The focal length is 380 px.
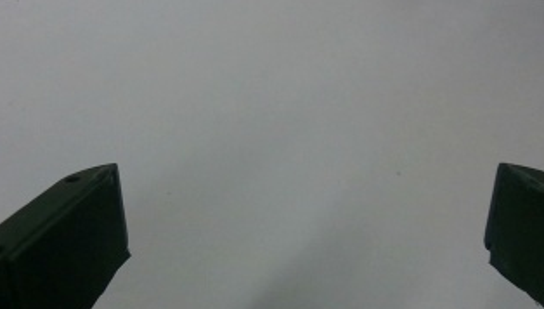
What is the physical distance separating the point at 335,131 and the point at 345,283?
0.272 feet

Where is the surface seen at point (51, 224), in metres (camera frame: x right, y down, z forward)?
(-0.039, 0.012, 0.066)

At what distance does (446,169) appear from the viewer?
0.190m

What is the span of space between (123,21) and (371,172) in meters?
0.204

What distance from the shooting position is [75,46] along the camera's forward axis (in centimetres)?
25.1

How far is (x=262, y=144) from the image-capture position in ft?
0.654

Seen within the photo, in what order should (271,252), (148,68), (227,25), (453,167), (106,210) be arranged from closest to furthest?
(106,210), (271,252), (453,167), (148,68), (227,25)

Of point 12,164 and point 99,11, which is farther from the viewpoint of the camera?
point 99,11

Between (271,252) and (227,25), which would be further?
(227,25)

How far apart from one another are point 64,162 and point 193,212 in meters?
0.076

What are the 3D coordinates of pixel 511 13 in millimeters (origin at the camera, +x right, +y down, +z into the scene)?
(179, -105, 274)

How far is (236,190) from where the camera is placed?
0.183 m

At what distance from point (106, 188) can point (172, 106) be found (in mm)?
139

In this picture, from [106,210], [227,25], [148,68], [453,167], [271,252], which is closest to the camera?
[106,210]

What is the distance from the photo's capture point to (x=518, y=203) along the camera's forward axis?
78 millimetres

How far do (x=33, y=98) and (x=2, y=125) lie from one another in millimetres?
24

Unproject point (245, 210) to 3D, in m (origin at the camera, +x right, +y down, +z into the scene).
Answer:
(-0.013, 0.026, 0.176)

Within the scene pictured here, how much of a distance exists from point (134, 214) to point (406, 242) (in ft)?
0.409

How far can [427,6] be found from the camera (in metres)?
0.279

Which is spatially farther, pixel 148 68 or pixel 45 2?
pixel 45 2

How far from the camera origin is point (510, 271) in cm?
8.1

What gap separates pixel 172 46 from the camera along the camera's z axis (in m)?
0.250

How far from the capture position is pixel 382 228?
6.71 inches
